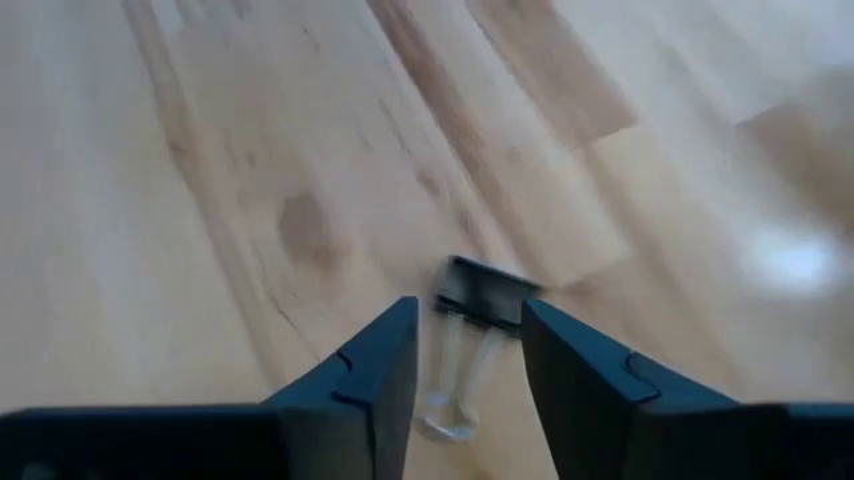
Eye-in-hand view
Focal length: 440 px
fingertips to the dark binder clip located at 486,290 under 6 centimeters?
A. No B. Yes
B

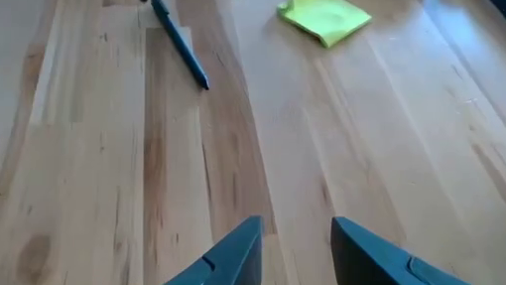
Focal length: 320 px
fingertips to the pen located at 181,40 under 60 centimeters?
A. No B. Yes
B

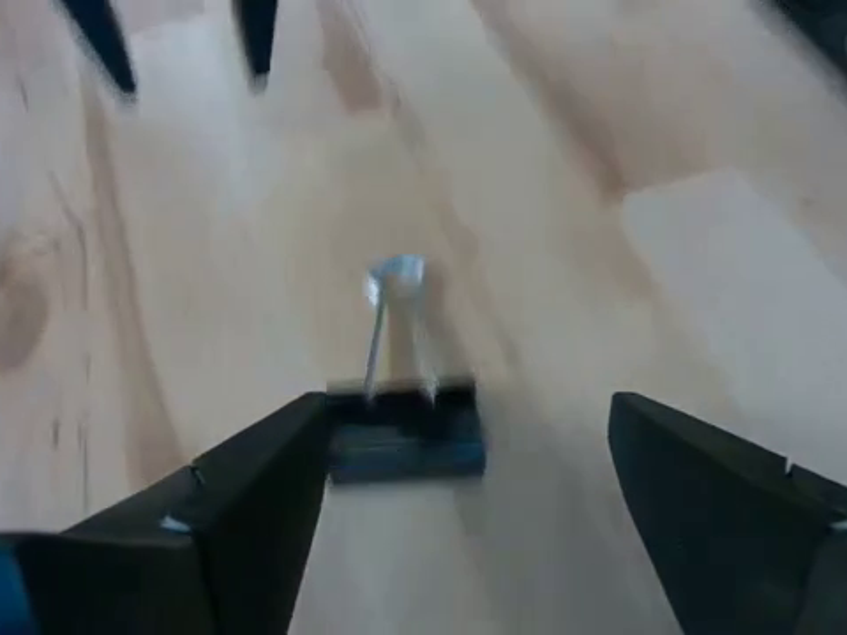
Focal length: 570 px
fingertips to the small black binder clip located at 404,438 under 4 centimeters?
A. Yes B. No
A

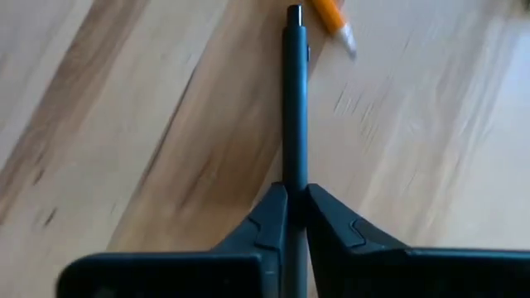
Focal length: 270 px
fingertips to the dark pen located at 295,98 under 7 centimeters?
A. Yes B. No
A

